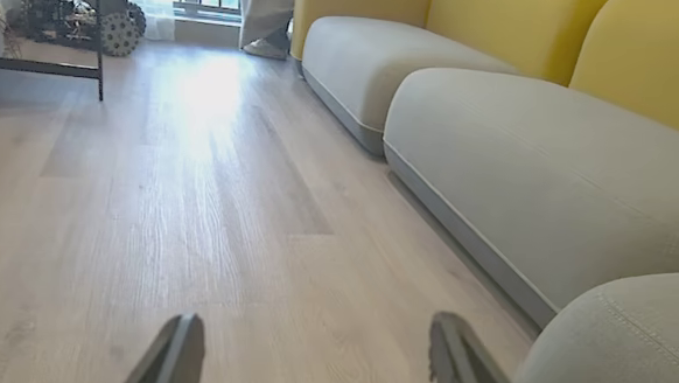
The camera depth at the surface at 331,91 is 232 cm.
The surface at 26,366 and the surface at 380,4 are 240 cm apart.
The surface at 355,223 has a depth from the camera of 146 cm.
The image puts the surface at 354,144 at a depth of 207 cm.
